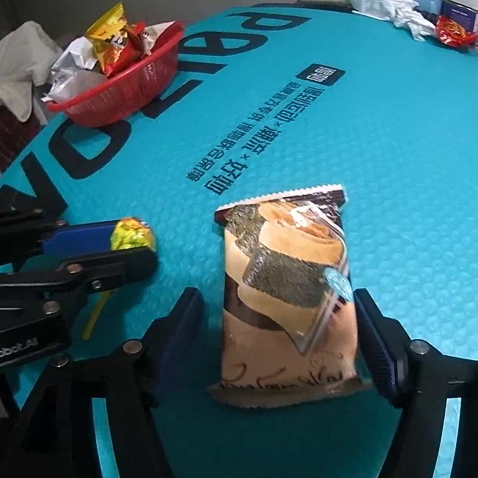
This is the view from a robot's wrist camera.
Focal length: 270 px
Set the gripper width for the brown seaweed snack packet: how wide is it? A rough figure will do.
5 cm
